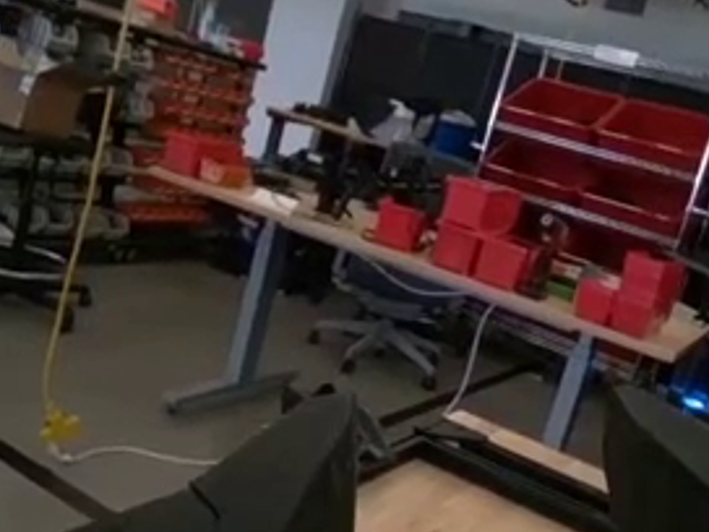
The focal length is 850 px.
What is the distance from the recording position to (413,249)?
265.0cm

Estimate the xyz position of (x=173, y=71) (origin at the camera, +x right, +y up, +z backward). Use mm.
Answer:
(-1071, 1160, -5174)

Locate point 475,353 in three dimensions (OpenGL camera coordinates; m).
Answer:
(0.661, -0.472, -4.518)

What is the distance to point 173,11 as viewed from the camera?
5.470 meters

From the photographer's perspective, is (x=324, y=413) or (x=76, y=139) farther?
(x=76, y=139)

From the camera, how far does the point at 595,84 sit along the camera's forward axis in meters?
4.810

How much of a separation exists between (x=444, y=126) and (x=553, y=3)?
3.415ft

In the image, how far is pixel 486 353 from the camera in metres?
4.609

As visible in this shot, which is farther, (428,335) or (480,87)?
(480,87)

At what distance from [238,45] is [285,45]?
0.993ft

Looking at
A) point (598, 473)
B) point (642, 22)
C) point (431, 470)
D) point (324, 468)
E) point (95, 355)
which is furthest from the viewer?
point (642, 22)

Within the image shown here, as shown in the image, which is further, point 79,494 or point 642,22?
point 642,22

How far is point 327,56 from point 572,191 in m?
2.057

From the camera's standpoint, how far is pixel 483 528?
2.388ft

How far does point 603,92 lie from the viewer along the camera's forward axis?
4.385 metres

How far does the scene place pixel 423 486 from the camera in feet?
2.583

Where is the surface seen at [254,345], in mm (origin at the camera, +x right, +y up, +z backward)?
(-391, -317, -3387)

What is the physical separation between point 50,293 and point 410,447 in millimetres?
3273

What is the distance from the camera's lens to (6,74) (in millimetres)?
3548

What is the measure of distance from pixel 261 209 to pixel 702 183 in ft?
7.153

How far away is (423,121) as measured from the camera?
4874mm

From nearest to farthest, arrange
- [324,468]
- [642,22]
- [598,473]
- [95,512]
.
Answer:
[324,468]
[598,473]
[95,512]
[642,22]

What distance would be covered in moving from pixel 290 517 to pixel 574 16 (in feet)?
17.181
